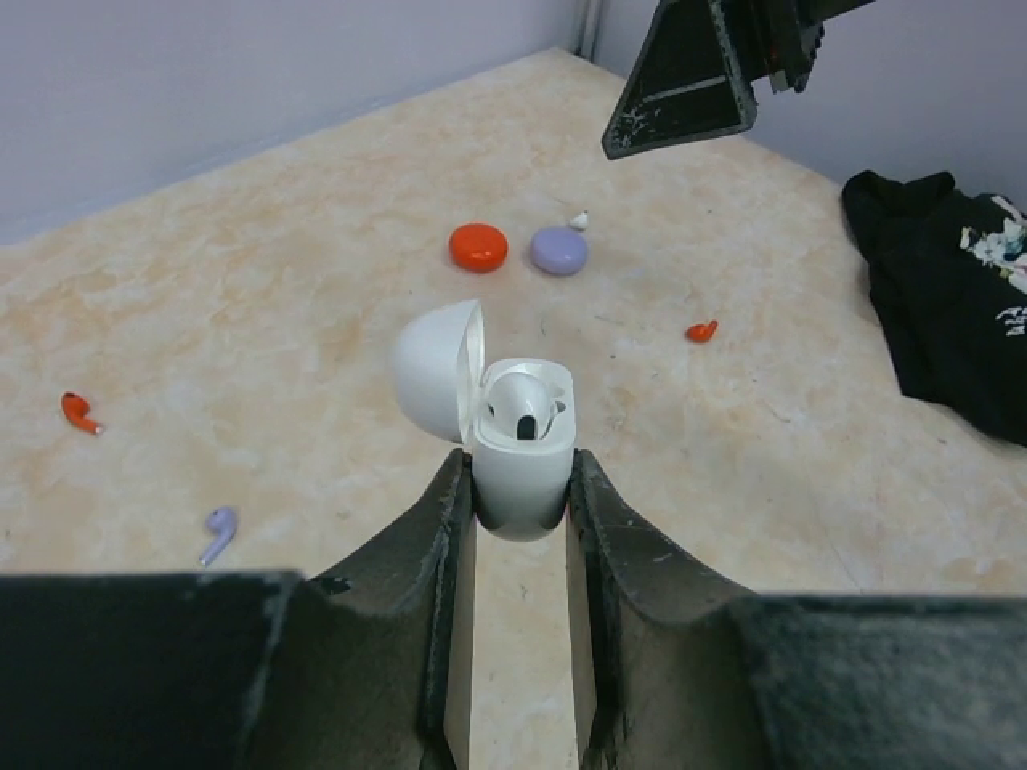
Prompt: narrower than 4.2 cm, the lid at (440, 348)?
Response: yes

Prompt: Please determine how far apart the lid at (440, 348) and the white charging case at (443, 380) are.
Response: 0.6 cm

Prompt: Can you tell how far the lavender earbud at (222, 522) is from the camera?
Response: 34.9 cm

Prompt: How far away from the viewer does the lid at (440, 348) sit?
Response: 12.1 cm

